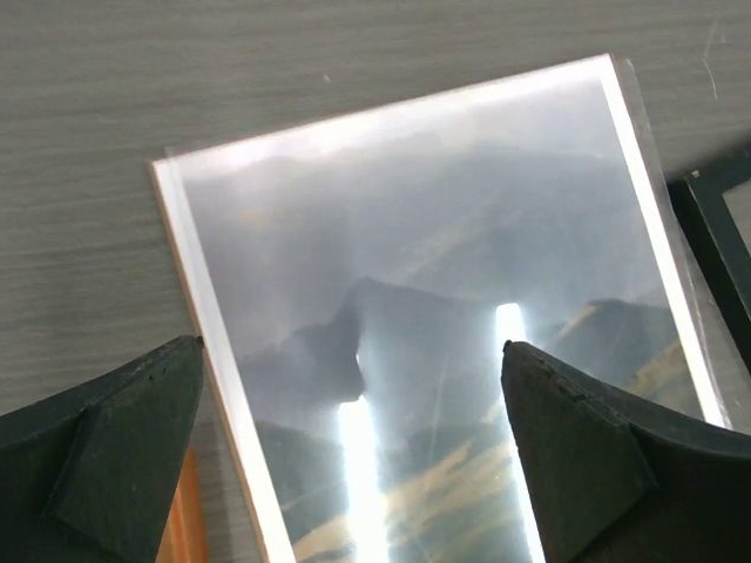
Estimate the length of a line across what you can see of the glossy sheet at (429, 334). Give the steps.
True size ≈ 30.0 cm
Edge pixels: (220, 397), (673, 263)
Size in the image = √((673 - 220)² + (397 - 263)²) = 472 px
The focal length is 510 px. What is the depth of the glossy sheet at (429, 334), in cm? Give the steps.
Depth = focal length × true size / size in the image = 510 × 30.0 / 472 = 32.4 cm
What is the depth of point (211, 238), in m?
0.287
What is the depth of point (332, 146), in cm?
30.1
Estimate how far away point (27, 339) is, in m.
0.269
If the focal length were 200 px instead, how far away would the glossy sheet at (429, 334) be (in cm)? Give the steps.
Depth = focal length × true size / size in the image = 200 × 30.0 / 472 = 12.7 cm
